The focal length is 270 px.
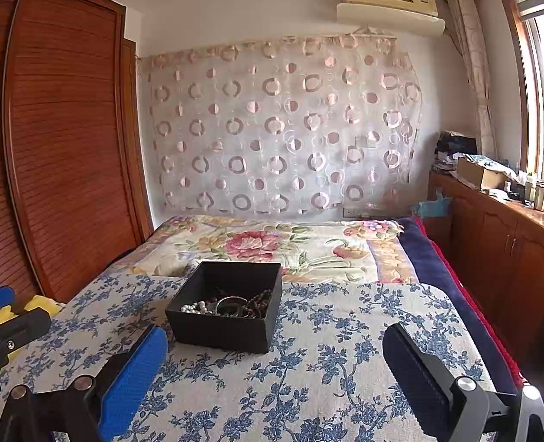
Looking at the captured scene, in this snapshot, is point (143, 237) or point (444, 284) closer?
point (444, 284)

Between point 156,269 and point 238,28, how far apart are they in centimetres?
198.6

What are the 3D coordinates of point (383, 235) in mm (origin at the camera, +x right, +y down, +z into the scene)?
(574, 65, 1288)

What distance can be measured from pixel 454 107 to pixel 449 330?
226.6cm

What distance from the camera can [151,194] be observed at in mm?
2348

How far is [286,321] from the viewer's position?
0.348 metres

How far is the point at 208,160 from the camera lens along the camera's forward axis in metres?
2.193

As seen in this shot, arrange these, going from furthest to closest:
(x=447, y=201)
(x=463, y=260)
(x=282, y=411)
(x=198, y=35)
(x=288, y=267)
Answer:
(x=198, y=35), (x=447, y=201), (x=463, y=260), (x=288, y=267), (x=282, y=411)

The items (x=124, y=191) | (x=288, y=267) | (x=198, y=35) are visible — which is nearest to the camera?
(x=288, y=267)

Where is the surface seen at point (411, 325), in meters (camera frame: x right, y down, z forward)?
(0.192, 0.139, 0.310)

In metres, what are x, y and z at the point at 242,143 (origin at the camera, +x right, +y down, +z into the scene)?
(-0.240, -0.633, 2.115)

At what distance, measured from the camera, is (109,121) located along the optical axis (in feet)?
3.679

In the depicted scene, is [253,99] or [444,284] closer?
[444,284]

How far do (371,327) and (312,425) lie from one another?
0.542ft

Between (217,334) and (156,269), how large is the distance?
0.849m

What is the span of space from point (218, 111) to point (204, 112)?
12.9 centimetres

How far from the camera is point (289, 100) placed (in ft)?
6.420

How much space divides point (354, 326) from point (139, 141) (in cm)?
244.3

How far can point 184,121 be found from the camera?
209.6 centimetres

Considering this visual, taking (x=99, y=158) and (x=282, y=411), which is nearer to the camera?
(x=282, y=411)

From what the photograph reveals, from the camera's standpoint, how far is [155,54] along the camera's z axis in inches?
75.15

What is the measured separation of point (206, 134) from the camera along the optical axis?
212.0 cm

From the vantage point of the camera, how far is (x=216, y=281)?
1.329 ft
